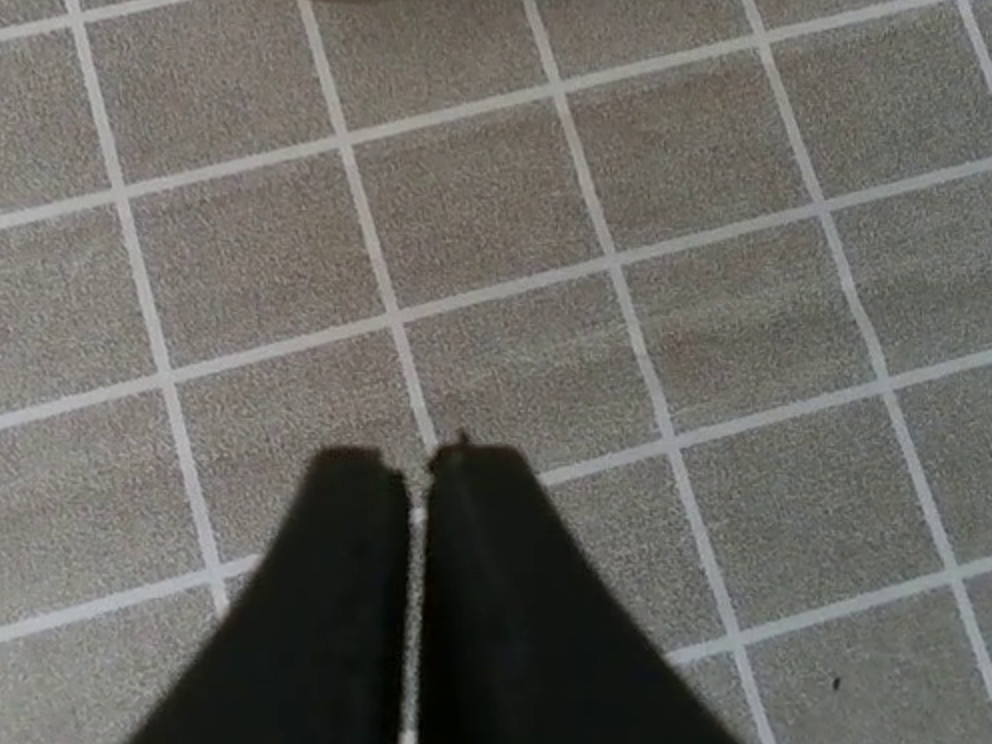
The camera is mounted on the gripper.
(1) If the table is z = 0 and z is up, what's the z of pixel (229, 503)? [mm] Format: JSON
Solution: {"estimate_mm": 0}
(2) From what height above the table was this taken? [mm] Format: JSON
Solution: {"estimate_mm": 360}
